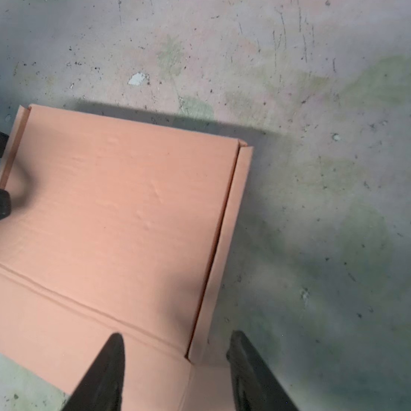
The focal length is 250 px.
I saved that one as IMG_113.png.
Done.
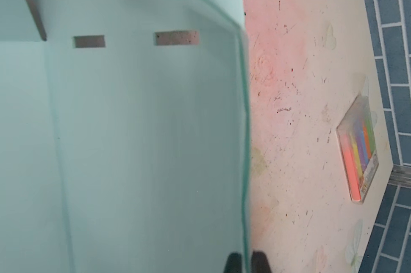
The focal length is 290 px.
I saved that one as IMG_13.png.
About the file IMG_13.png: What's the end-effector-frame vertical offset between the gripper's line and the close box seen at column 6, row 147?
0.8 centimeters up
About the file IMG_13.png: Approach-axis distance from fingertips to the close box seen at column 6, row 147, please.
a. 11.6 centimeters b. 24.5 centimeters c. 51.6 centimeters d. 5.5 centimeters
d. 5.5 centimeters
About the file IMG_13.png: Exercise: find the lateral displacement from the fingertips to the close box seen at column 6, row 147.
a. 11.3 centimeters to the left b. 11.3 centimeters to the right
a. 11.3 centimeters to the left
